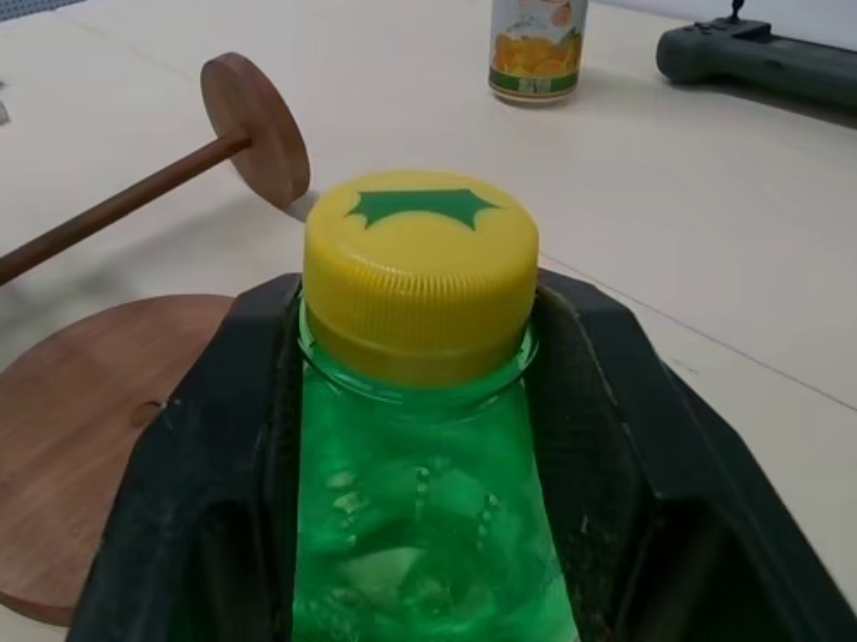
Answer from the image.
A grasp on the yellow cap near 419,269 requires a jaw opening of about 3 cm.
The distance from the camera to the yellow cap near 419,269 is 7 cm.
